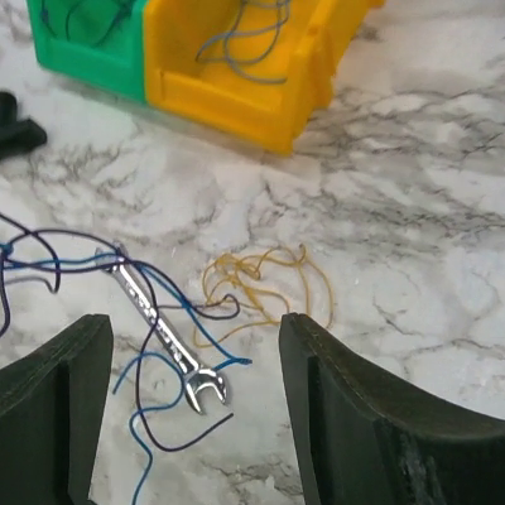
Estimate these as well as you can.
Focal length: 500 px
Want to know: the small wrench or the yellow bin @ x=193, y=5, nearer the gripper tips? the small wrench
